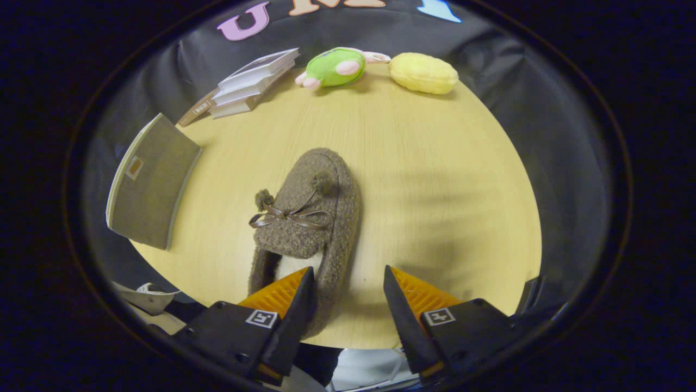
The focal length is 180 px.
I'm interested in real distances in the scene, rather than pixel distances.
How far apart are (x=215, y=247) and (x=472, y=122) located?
21.08 inches

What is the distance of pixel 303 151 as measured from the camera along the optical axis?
26.3 centimetres

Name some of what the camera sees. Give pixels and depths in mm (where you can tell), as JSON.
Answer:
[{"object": "light wooden table", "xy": [435, 190], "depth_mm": 216}, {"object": "brown fuzzy slipper", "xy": [310, 218], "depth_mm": 159}, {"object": "green plush toy", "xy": [334, 67]}, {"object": "yellow plush", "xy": [424, 72]}]

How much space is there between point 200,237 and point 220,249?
0.063m

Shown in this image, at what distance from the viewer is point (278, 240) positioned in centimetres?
14.8

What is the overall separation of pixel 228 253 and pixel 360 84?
47.5cm

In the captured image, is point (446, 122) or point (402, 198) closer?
point (402, 198)

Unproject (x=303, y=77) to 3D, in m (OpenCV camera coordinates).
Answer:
(-0.125, -0.368, 0.332)

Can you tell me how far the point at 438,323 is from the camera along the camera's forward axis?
0.195 ft

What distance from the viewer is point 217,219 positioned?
230 mm

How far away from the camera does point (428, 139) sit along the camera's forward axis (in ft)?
0.824

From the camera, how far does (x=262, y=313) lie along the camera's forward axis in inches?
2.72

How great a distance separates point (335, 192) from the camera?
17.5cm

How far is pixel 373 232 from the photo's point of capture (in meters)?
0.203

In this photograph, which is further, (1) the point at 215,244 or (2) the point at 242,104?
(2) the point at 242,104

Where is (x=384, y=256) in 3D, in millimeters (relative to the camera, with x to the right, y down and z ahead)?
(37, 69, 191)

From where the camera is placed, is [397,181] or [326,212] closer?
[326,212]

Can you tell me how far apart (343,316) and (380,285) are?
0.063 meters
